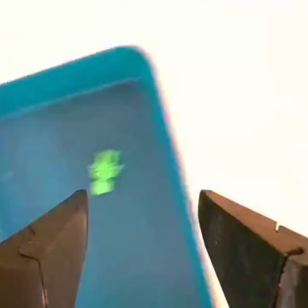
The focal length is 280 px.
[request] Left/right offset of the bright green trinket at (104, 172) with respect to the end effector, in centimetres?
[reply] Around 2.5 centimetres left.
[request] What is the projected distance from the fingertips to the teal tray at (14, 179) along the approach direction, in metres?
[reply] That'd be 0.127 metres.
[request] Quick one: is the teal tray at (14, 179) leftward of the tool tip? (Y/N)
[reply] Y.
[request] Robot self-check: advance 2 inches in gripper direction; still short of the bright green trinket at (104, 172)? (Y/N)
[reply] Y.
